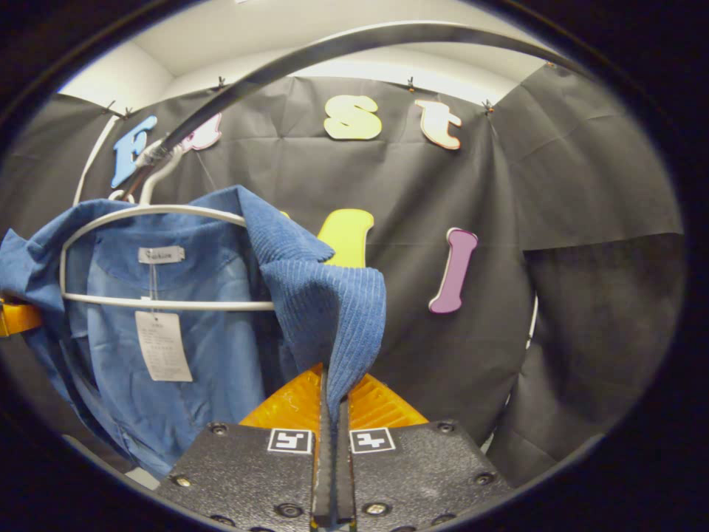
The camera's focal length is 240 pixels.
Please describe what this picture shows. A gripper holds the collar of a blue corduroy garment that is on a white hanger, in front of a dark fabric backdrop decorated with colorful letters.
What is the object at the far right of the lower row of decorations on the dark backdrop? It is a purple decoration shaped like a letter, resembling a lowercase "l" or a capital "I".
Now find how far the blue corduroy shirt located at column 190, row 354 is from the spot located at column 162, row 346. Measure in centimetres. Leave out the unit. 3.0
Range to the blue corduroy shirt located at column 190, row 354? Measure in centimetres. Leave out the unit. 16.2
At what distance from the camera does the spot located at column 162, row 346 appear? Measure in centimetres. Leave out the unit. 15.1
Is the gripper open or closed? Closed on some fabric.
